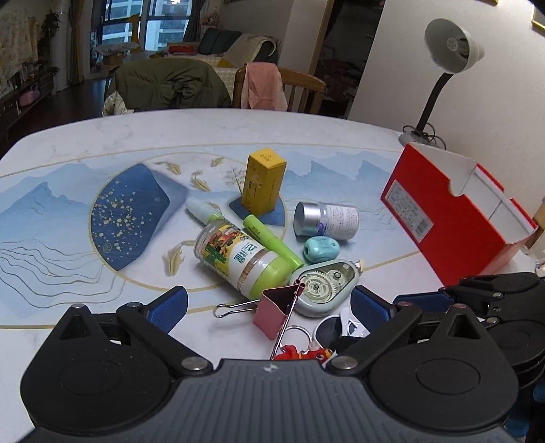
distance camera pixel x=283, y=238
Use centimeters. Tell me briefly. About 29.5 cm from the camera.
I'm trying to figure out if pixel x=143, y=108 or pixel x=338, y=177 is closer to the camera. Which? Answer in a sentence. Pixel x=338, y=177 is closest.
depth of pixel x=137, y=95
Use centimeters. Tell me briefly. Depth: 94.9 cm.
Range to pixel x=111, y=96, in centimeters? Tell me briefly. 87.9 cm or so.
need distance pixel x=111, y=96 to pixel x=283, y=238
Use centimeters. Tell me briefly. Estimated: 111.1 cm.
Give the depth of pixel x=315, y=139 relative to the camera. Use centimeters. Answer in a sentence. I'd say 52.3 cm.
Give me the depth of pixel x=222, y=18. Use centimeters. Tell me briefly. Maybe 302.5 cm.
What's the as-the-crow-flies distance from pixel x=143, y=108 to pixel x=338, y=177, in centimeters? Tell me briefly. Just about 103.3 cm.
